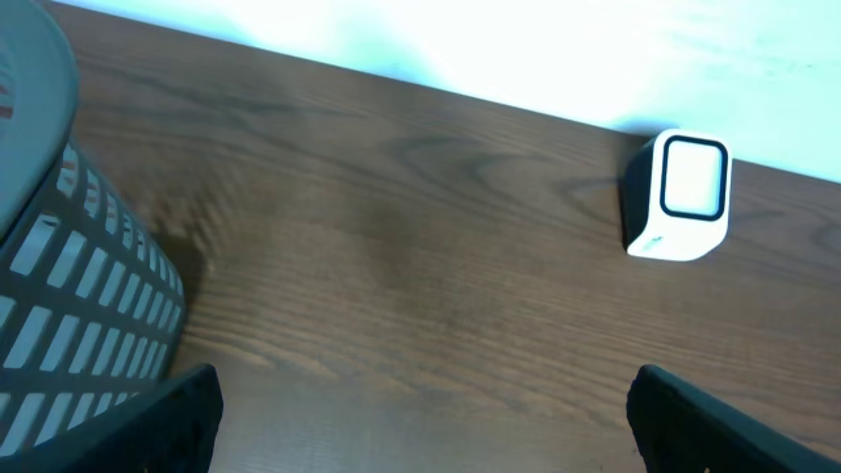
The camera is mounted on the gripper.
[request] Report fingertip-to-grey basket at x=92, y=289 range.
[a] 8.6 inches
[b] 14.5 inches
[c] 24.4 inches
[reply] [a] 8.6 inches
